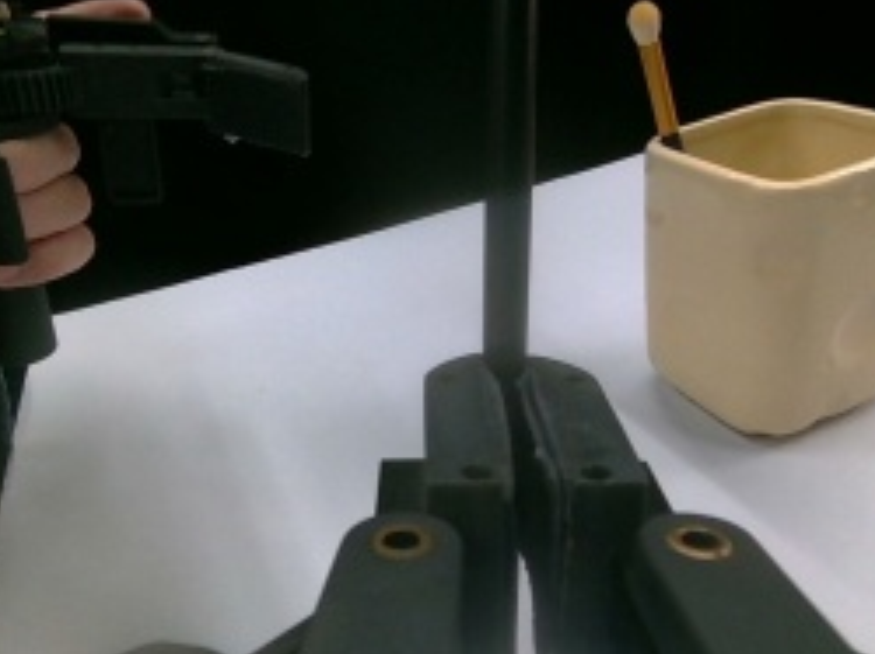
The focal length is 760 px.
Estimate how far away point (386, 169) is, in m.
0.82
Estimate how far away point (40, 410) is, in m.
0.42
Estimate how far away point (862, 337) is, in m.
0.28
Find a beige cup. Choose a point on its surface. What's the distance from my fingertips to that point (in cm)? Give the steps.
Where the fingertips would meet: pixel (496, 417), depth: about 11.2 cm
Beige cup: pixel (796, 190), depth: about 24.3 cm
Ahead = object depth - fingertip depth = 24.3 - 11.2 = 13.1 cm
Right of the fingertips: about 10.7 cm
Down from the fingertips: about -6.5 cm
Total distance = sqrt(ahead^2 + right^2 + down^2) = sqrt(13.1^2 + 10.7^2 + (-6.5)^2) = 18.1 cm
